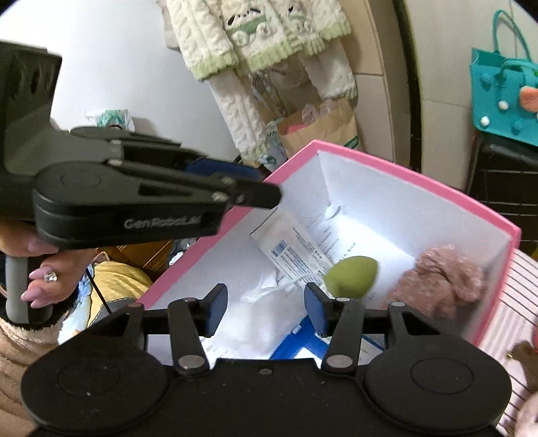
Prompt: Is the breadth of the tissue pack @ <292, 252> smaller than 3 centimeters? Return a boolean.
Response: False

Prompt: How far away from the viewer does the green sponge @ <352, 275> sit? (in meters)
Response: 0.217 meters.

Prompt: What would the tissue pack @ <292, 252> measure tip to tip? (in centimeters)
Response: It's 8.7 centimeters long.

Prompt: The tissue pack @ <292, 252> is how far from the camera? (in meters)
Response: It's 0.233 meters away.

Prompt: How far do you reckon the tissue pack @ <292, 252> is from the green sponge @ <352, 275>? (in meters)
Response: Roughly 0.060 meters in a straight line.

